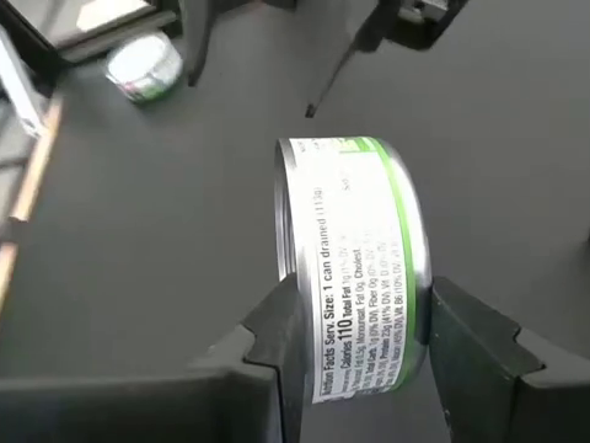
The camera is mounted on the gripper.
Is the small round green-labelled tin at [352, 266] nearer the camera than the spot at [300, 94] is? Yes
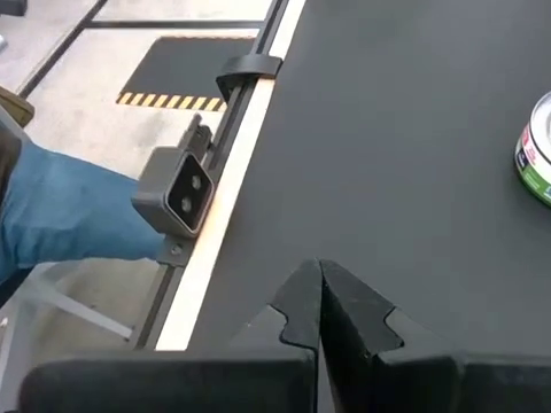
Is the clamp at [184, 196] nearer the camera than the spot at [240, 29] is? Yes
